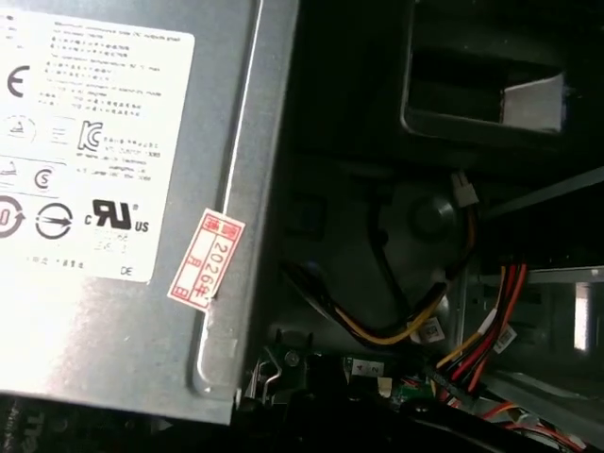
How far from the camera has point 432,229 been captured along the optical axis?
0.217 meters

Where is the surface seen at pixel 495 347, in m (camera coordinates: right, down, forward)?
(0.090, 0.054, 0.172)

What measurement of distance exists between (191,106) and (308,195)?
0.511 feet

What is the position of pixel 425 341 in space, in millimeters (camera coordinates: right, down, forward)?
(67, 60, 203)

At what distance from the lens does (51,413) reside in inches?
7.26

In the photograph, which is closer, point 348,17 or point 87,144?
point 87,144

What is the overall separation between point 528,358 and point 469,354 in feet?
0.230

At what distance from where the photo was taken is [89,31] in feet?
0.205

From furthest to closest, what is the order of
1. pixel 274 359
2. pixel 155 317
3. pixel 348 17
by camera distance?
pixel 274 359
pixel 348 17
pixel 155 317

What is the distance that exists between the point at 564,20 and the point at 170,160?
0.074 meters

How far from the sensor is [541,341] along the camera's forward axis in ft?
0.669

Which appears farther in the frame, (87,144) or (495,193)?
(495,193)

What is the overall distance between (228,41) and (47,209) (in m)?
0.040

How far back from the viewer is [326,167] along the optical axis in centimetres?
21.9

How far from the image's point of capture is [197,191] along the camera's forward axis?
0.196 feet

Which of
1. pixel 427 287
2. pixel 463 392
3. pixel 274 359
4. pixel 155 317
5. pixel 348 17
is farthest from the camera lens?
pixel 427 287

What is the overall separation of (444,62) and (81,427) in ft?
0.724

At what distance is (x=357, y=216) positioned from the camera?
0.216 m

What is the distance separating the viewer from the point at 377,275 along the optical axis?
0.212 metres

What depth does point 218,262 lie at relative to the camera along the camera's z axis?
0.191 ft

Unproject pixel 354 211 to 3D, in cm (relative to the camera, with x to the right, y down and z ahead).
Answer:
(3.0, -1.1, 21.6)

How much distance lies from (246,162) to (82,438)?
0.195m

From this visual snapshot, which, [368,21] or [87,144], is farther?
[368,21]
